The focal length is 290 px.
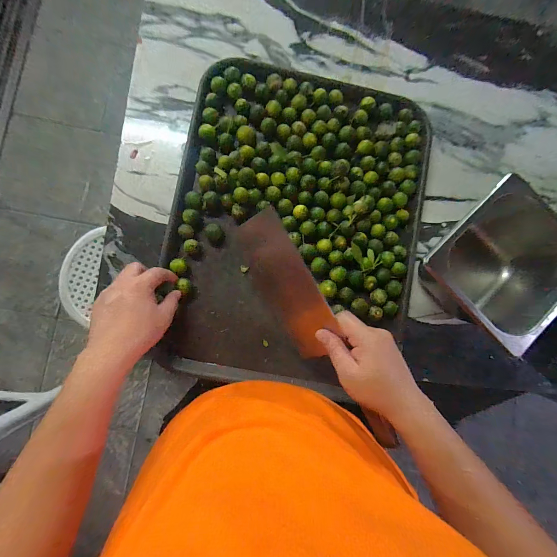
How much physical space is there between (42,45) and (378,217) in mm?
1794

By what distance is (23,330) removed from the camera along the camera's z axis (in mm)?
1234

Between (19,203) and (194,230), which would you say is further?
(19,203)

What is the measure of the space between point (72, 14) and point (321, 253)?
70.27 inches

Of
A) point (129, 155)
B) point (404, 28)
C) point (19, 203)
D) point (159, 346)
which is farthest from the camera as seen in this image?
point (19, 203)

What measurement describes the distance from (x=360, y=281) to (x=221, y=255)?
0.200 metres

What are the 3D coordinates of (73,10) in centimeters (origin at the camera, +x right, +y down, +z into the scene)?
(-93.3, -122.2, 132.3)

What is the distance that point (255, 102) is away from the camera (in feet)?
1.374

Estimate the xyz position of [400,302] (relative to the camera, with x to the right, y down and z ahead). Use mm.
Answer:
(172, 34, 409)

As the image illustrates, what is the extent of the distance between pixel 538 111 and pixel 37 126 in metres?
1.750

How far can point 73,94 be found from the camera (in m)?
1.329

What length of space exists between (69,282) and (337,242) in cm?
69.5

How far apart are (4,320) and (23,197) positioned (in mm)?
526

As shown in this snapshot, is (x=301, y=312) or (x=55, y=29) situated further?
(x=55, y=29)

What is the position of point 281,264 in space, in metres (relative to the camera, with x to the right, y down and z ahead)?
(0.004, -0.020, 0.411)

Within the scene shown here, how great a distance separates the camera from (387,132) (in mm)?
415

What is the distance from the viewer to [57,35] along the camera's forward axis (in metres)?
1.322

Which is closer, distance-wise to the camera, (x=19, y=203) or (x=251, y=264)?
(x=251, y=264)

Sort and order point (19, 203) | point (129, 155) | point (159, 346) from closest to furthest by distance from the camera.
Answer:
1. point (159, 346)
2. point (129, 155)
3. point (19, 203)

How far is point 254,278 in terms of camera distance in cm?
41.4

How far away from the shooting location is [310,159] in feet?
1.364

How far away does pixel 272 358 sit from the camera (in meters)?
0.404

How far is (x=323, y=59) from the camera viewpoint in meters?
0.450
